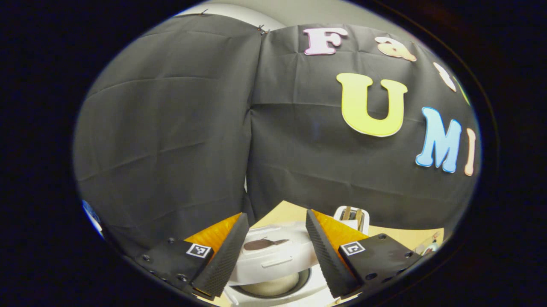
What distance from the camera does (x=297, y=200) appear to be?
69.4 cm

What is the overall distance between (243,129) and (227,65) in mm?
370

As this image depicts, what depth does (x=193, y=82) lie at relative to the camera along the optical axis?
1.297 ft

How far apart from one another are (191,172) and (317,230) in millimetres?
555

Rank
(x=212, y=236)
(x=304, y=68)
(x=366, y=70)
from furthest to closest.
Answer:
(x=304, y=68) > (x=366, y=70) > (x=212, y=236)

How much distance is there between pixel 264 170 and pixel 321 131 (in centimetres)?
39.0

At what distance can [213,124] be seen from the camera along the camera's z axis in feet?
1.701

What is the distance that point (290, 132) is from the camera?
2.067 ft

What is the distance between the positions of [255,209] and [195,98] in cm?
83.3

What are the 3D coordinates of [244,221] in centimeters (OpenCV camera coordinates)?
(-2.8, 7.1, 11.5)

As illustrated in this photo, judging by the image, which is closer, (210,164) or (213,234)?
(213,234)

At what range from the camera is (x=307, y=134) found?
1.942 feet

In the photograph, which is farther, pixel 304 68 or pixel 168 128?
pixel 304 68

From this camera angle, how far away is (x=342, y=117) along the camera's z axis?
1.624ft

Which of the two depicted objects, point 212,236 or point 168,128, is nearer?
point 212,236

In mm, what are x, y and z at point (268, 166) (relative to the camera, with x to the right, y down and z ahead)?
(-29, 62, 732)

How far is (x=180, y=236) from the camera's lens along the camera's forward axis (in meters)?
0.462

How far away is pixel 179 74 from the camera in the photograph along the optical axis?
33.5 cm

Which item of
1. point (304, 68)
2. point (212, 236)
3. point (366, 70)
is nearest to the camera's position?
point (212, 236)

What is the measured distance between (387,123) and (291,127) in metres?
0.440

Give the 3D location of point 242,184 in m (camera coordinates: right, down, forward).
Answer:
(-0.166, 0.172, 0.700)

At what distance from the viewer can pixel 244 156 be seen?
0.671m

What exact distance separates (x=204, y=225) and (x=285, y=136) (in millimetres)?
679
